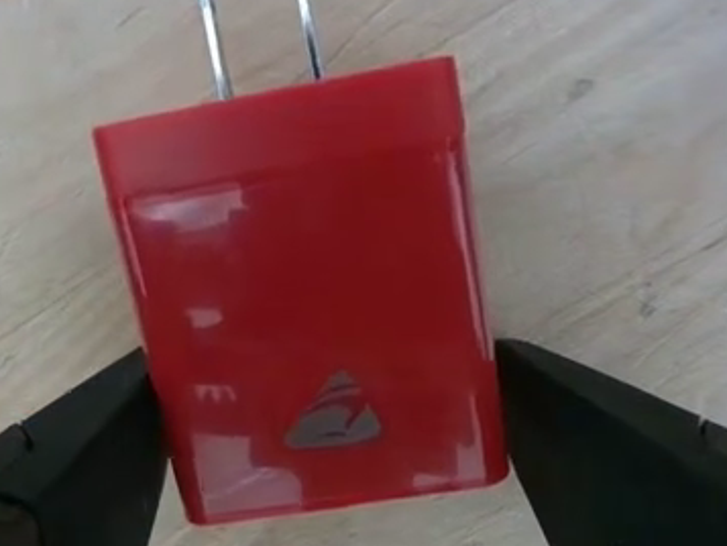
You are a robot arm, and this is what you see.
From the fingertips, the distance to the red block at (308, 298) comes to 3.1 cm.
